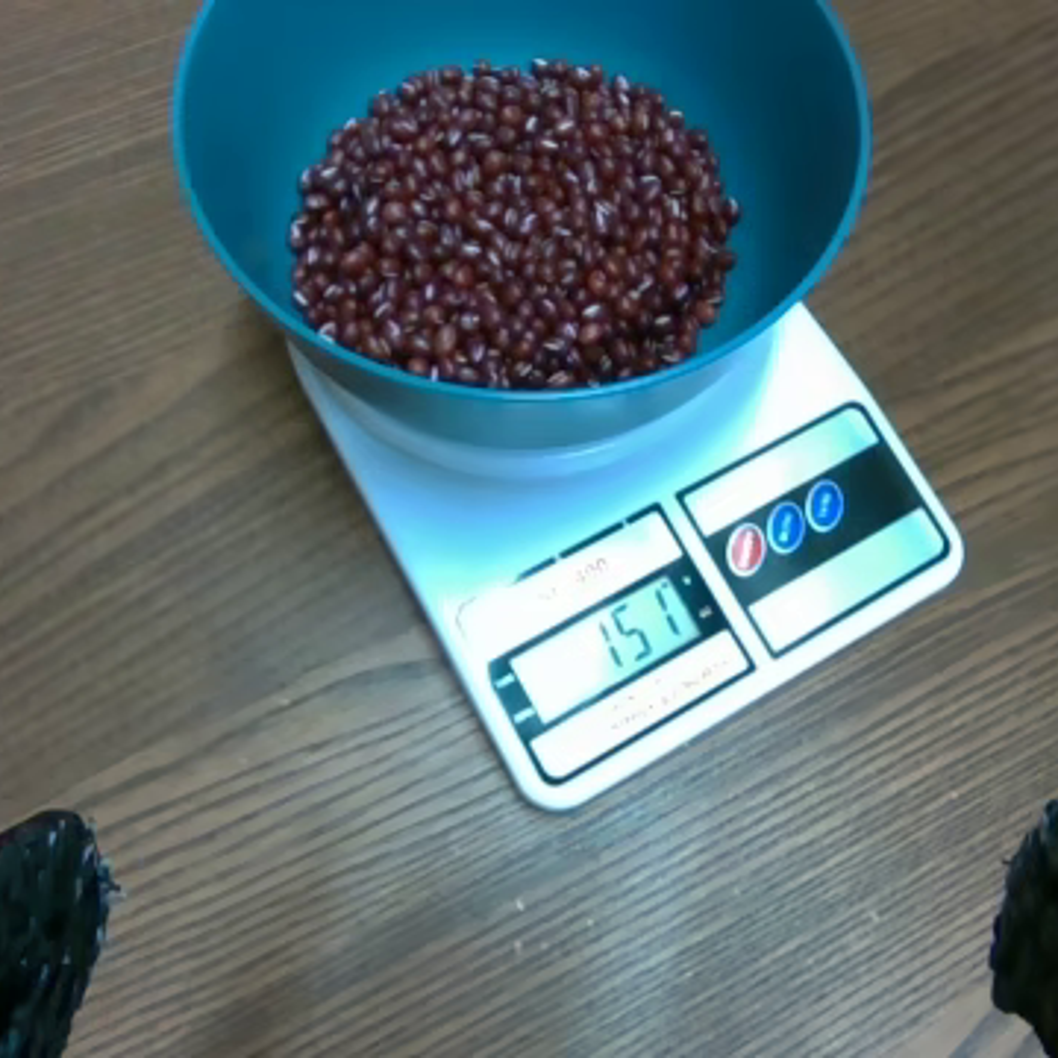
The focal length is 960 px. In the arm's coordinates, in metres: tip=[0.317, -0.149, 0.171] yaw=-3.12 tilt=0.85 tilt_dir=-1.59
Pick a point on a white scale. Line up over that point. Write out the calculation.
White scale: pixel (642, 571)
Going straight down, the gripper lands at: (529, 906)
Gap right in the image ≈ 0.029 m
Gap up in the image ≈ 0.089 m
Image right, in the arm's axes = (cos(yaw), sin(yaw)) = (cos(-3.12), sin(-3.12)) = (-1.000, -0.022)
Image up, in the arm's axes = (-sin(yaw), cos(yaw)) = (0.022, -1.000)
Move = gap right × image right + gap up × image up = 0.029 × (-1.000, -0.022) + 0.089 × (0.022, -1.000) = (-0.027, -0.090) m
New position = tip + move = (0.317, -0.149) + (-0.027, -0.090) = (0.290, -0.239) m
Distance to move = √((-0.027)² + (-0.090)²) = 0.094 m
Lined up to begin with (within 0.02 m)? 0.094 ≥ 0.02, so no
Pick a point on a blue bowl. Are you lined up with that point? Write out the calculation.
Blue bowl: pixel (747, 60)
Going straight down, the gripper lands at: (529, 906)
Gap right in the image ≈ 0.054 m
Gap up in the image ≈ 0.223 m
Image right, in the arm's axes = (cos(yaw), sin(yaw)) = (cos(-3.12), sin(-3.12)) = (-1.000, -0.022)
Image up, in the arm's axes = (-sin(yaw), cos(yaw)) = (0.022, -1.000)
Move = gap right × image right + gap up × image up = 0.054 × (-1.000, -0.022) + 0.223 × (0.022, -1.000) = (-0.049, -0.224) m
New position = tip + move = (0.317, -0.149) + (-0.049, -0.224) = (0.268, -0.373) m
Distance to move = √((-0.049)² + (-0.224)²) = 0.229 m
Lined up (within 0.02 m)? 0.229 ≥ 0.02, so no
